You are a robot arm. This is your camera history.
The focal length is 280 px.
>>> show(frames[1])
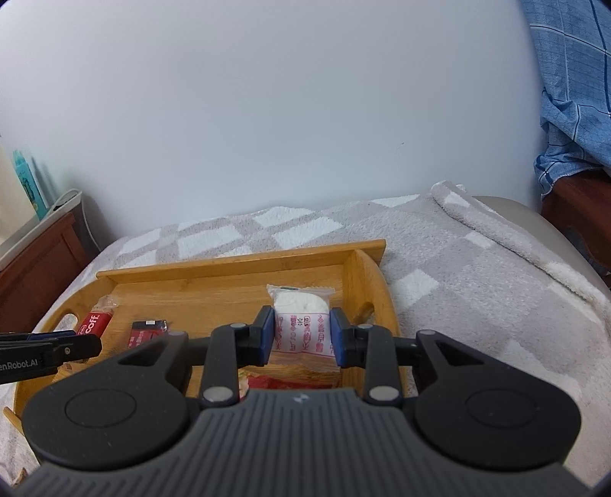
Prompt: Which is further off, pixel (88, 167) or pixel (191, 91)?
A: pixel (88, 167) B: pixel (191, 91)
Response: A: pixel (88, 167)

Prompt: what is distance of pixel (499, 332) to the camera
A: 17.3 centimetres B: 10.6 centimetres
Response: A: 17.3 centimetres

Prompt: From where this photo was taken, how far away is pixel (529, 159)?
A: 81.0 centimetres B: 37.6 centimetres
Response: B: 37.6 centimetres

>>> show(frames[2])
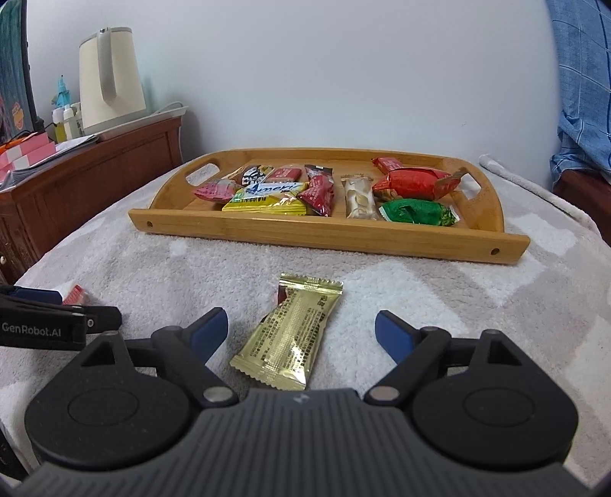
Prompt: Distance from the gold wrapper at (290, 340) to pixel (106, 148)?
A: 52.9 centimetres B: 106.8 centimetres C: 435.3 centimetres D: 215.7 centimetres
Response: A: 52.9 centimetres

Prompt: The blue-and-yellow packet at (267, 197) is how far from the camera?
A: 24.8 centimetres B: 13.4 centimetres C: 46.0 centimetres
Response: A: 24.8 centimetres

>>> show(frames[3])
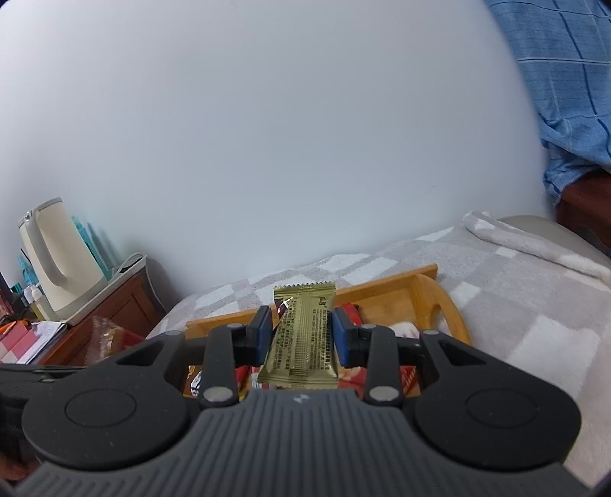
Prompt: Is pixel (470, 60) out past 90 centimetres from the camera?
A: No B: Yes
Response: A: No

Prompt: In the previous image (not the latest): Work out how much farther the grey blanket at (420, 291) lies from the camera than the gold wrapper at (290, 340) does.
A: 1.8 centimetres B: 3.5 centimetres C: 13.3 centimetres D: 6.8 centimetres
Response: B: 3.5 centimetres

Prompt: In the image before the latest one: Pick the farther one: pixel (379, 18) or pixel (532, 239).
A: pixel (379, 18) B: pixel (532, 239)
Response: A: pixel (379, 18)

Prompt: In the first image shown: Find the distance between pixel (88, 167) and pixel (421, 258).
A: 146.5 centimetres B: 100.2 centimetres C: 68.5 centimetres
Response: C: 68.5 centimetres

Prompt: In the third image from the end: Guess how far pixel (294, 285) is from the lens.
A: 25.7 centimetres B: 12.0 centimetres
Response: A: 25.7 centimetres

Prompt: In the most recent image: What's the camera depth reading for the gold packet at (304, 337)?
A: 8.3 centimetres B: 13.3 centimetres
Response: B: 13.3 centimetres

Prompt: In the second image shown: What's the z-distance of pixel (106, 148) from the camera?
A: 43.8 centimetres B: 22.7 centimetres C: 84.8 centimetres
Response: A: 43.8 centimetres

